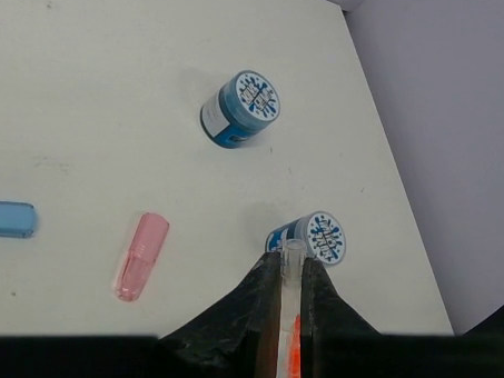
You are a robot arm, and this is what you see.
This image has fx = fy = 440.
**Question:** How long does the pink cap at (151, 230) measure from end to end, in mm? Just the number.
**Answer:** 85

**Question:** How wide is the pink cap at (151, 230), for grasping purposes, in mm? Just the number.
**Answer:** 23

